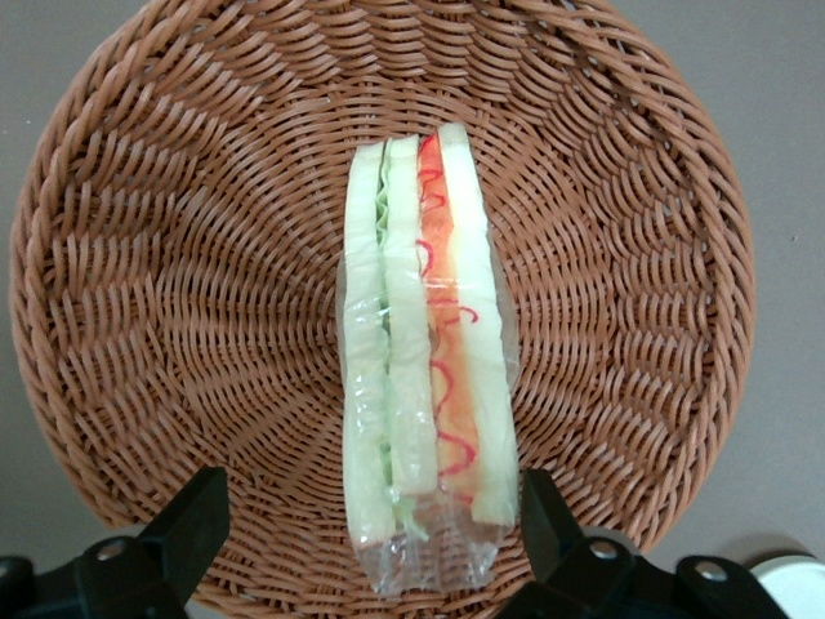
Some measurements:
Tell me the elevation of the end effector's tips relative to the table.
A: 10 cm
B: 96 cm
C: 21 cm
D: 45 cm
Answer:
A: 10 cm
